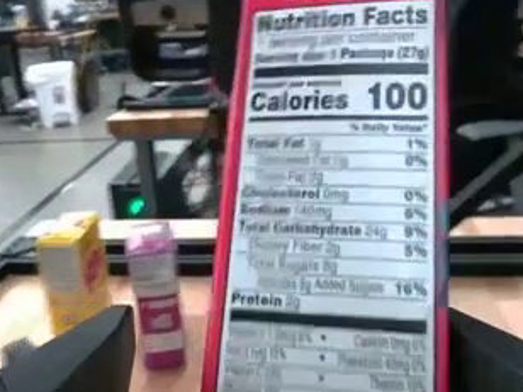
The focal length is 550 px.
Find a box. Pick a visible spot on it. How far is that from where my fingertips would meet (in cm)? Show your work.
Where the fingertips would meet: at (287, 333), depth ≈ 11.0 cm
Box: at (331, 250), depth ≈ 9.8 cm
Ahead = object depth - fingertip depth = 9.8 - 11.0 = -1.2 cm
Right of the fingertips ≈ 0.7 cm
Down from the fingertips ≈ -1.7 cm
Straight-line distance = √(ahead² + right² + down²) = √((-1.2)² + 0.7² + (-1.7)²) = 2.2 cm
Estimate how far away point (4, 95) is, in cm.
560.3
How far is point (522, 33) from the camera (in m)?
0.190
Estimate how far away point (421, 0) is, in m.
0.103
